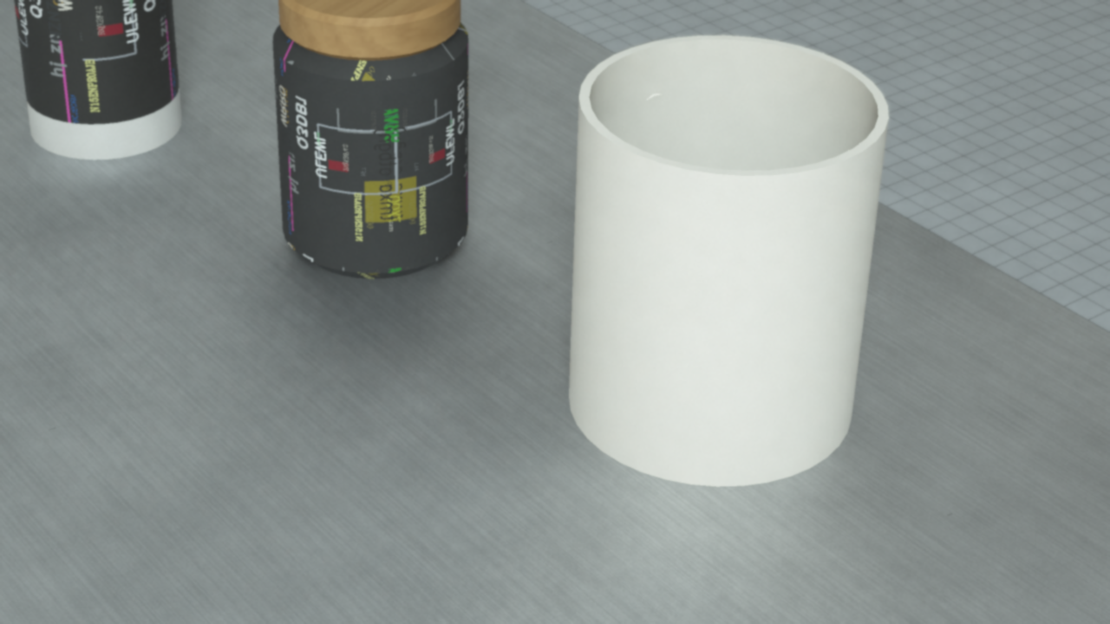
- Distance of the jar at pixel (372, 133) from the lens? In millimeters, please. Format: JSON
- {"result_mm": 686}
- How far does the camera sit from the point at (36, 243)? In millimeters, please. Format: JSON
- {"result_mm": 738}
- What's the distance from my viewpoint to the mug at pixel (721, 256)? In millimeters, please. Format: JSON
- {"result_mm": 585}
